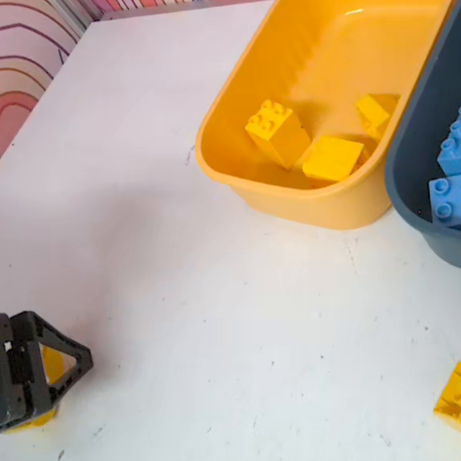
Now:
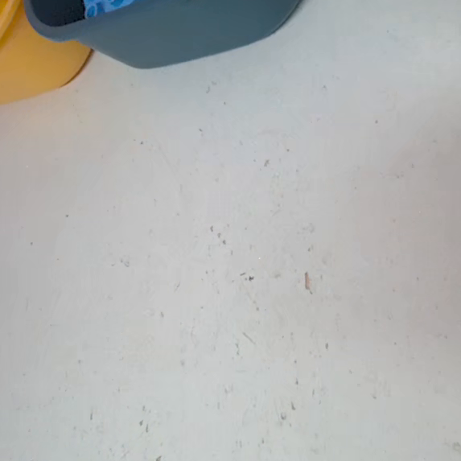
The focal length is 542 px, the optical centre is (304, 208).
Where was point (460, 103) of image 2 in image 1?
out of view
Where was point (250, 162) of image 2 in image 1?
out of view
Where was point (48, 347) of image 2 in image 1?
out of view
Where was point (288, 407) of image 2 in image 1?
out of view
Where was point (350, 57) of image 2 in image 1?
out of view
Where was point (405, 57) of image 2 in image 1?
out of view
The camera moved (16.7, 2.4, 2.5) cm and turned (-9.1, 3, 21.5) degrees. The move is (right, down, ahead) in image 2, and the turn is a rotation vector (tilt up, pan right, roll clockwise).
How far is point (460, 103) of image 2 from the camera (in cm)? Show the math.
Same point in image 1: out of view, so can't triangulate
Estimated depth ≈ 22.5 cm
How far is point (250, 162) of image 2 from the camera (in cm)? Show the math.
Same point in image 1: out of view, so can't triangulate
Estimated depth ≈ 27.6 cm
